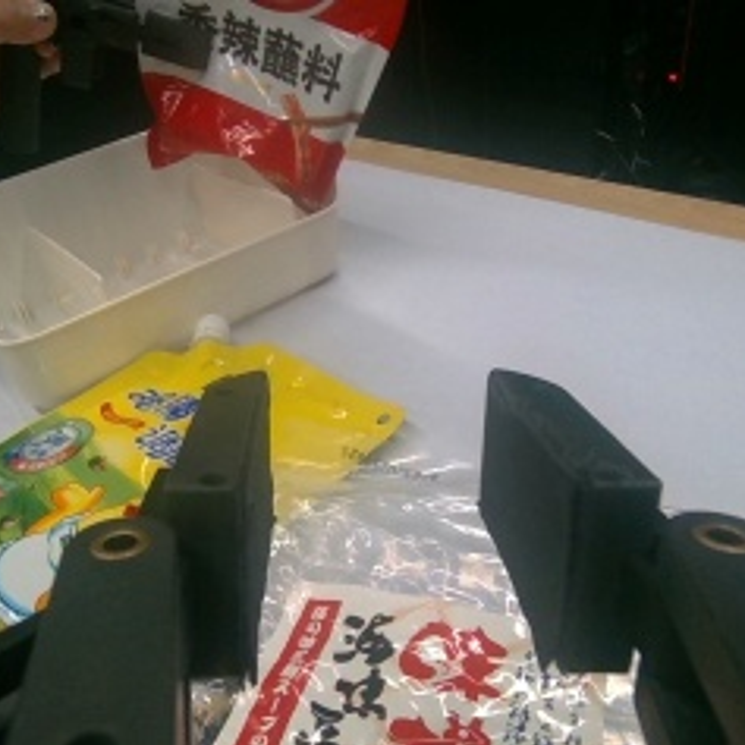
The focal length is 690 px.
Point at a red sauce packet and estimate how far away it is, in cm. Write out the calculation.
Location: (268, 108)
Edge pixels: (152, 105), (366, 105)
Apparent size = 366 − 152 = 214 px
Physical size ≈ 13.6 cm
Distance = focal length × physical size / apparent size = 690 × 13.6 / 214 = 43.9 cm
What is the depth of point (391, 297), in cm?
41.8
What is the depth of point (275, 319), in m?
0.415
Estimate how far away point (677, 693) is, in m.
0.067
